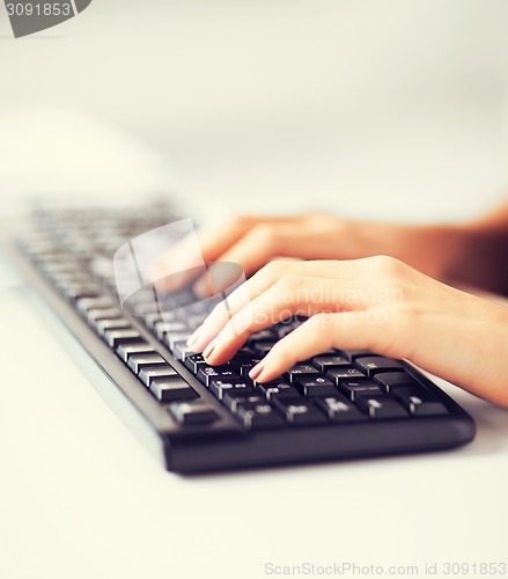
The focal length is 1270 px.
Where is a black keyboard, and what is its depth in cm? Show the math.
Pixel: (225, 393)
Opposite edges: (20, 264), (468, 441)
Size in pixels = √((468 - 20)² + (441 - 264)²) = 482 px
Physical size ≈ 33.0 cm
Depth = focal length · physical size / size in pixels = 1270 · 33.0 / 482 = 87.0 cm
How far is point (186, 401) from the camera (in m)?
0.842
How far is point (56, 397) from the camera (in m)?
0.930
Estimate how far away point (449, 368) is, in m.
0.893
